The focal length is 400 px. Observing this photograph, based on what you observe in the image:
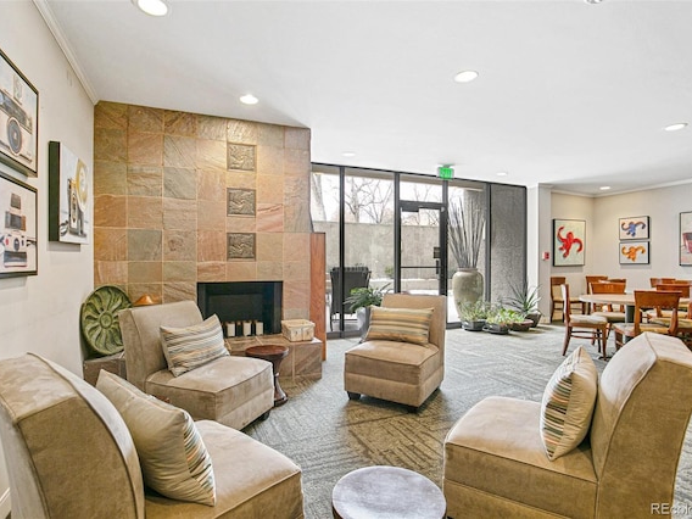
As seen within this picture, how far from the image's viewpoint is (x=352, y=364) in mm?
3253

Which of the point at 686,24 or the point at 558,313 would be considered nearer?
the point at 686,24

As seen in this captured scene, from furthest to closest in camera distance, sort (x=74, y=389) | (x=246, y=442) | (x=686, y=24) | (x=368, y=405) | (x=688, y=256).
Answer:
(x=688, y=256)
(x=368, y=405)
(x=686, y=24)
(x=246, y=442)
(x=74, y=389)

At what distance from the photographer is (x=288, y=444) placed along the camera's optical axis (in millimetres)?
2563

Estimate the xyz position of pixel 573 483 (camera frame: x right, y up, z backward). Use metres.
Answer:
(0.86, -0.85, -1.52)

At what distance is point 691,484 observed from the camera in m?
2.15

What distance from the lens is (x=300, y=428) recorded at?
2.80m

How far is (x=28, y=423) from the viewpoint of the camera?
3.02 feet

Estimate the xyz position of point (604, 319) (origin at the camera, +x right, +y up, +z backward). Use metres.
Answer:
(3.17, -0.74, -4.92)

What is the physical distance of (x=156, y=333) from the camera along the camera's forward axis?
275 centimetres

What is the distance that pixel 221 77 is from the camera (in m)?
3.10

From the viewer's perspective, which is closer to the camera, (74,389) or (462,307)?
(74,389)

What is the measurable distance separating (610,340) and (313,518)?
570 centimetres

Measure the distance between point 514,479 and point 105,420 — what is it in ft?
4.96

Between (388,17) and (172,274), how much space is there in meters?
2.91

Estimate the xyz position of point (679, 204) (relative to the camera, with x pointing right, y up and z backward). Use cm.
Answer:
(570, 95, -689)

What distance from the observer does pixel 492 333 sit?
641 cm

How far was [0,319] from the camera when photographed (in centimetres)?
174

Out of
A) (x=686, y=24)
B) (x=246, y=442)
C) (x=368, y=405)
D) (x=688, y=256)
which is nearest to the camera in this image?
(x=246, y=442)

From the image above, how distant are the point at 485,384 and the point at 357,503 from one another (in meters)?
2.84

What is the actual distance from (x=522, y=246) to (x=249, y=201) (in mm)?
5594

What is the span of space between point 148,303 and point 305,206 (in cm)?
183

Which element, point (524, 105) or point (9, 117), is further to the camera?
point (524, 105)
